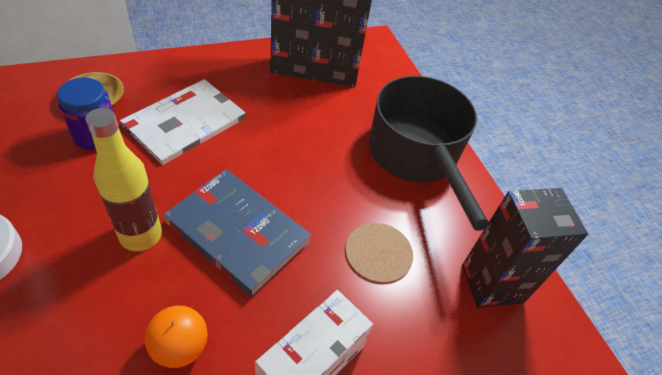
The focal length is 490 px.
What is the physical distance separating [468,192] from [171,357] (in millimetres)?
437

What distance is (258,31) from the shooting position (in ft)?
7.201

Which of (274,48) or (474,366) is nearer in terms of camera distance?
(474,366)

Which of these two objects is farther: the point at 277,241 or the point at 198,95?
the point at 198,95

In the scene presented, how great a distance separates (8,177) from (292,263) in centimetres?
45.8

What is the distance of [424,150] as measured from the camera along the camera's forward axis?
77.6 cm

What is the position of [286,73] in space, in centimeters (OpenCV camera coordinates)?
(-8.8, -22.6, 97.4)

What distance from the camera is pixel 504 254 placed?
0.618 metres

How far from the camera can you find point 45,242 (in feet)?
2.266

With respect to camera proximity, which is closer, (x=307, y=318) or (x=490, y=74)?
(x=307, y=318)

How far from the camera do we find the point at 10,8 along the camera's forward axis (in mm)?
1563

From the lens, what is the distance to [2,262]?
636 mm

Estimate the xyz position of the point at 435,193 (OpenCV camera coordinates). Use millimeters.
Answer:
(178, 10, 828)

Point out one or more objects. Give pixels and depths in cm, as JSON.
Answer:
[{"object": "bottle", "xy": [122, 184], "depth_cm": 59.0}, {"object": "book", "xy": [238, 231], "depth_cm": 71.1}, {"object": "jar", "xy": [79, 105], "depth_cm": 72.8}]

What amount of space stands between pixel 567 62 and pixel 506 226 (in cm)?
202.3

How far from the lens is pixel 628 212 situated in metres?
1.755

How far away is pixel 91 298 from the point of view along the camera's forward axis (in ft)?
2.124

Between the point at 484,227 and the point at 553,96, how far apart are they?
1725mm
